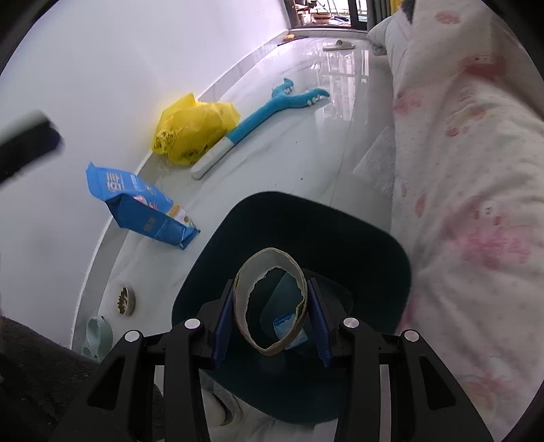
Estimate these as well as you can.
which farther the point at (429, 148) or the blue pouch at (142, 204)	the blue pouch at (142, 204)
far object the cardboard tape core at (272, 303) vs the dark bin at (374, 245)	the cardboard tape core
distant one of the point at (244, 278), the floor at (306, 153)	the floor at (306, 153)
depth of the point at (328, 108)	699 mm
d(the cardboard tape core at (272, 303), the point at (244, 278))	362 mm
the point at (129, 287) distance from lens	585 mm
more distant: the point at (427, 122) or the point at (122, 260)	the point at (122, 260)
